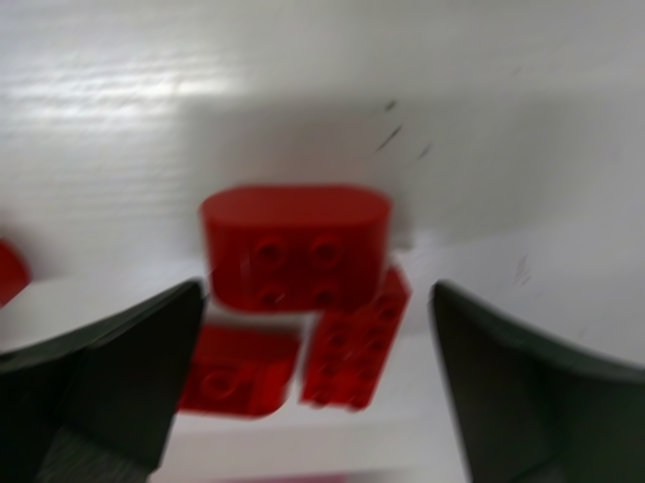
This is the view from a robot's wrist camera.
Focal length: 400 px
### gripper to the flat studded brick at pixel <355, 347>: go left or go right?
right

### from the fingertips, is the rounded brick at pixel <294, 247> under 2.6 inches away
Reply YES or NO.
YES

